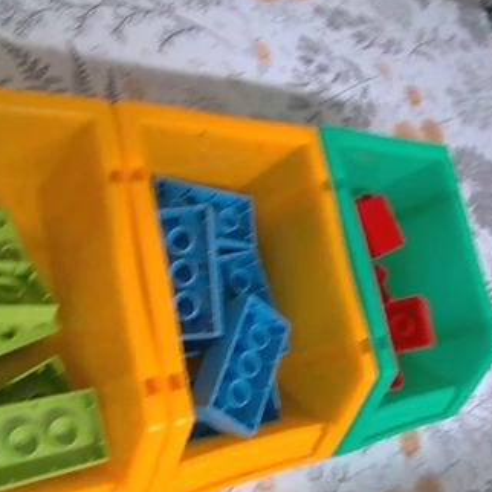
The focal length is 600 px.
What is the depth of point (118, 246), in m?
0.238
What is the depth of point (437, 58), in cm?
57.9
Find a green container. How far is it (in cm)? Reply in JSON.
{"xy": [436, 266], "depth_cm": 40.4}
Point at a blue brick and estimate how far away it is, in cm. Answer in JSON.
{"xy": [236, 378], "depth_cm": 28.9}
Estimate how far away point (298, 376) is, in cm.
33.5
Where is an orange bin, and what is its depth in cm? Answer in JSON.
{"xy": [274, 162], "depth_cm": 33.4}
